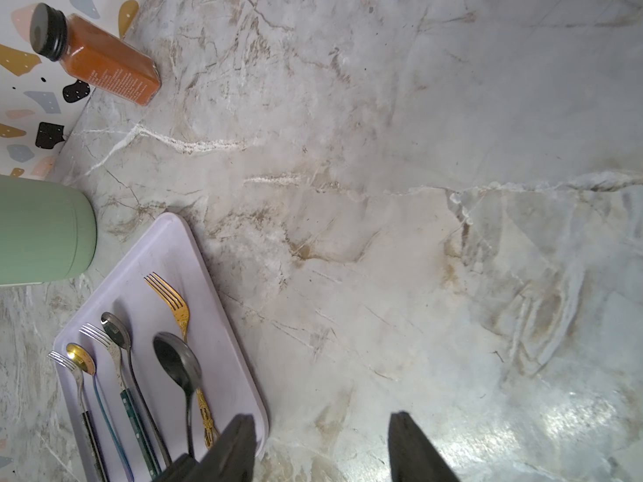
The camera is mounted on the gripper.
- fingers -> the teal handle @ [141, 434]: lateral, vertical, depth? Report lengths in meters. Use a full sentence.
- The fingertips will meet the teal handle @ [141, 434] after a gripper-frame move of 0.237 meters to the left, 0.269 meters down and 0.182 meters forward.
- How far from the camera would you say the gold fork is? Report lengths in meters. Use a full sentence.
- The estimated depth of the gold fork from the camera is 0.357 meters.
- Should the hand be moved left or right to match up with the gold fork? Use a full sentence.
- In the photo, the gold fork is found to the left of the gripper.
